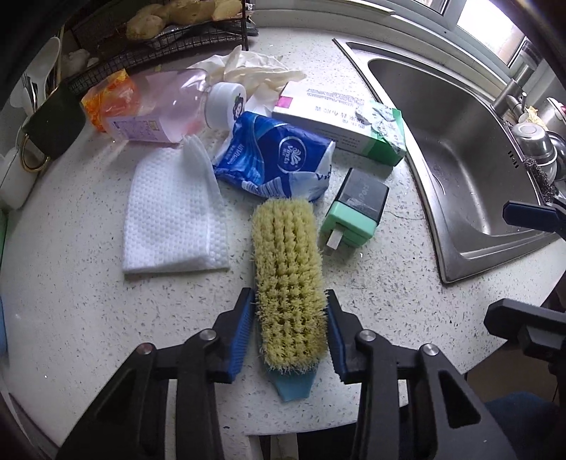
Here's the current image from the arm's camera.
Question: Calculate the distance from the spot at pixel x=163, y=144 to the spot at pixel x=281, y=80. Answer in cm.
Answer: roughly 11.7 cm

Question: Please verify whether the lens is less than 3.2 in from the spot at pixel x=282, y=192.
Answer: nope

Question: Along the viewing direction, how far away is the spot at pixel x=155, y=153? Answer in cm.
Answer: roughly 13.5 cm

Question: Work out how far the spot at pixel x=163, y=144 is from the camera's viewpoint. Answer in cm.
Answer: roughly 15.1 cm

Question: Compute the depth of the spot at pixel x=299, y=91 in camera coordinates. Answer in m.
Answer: roughly 0.150 m

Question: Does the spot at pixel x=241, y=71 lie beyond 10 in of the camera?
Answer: nope

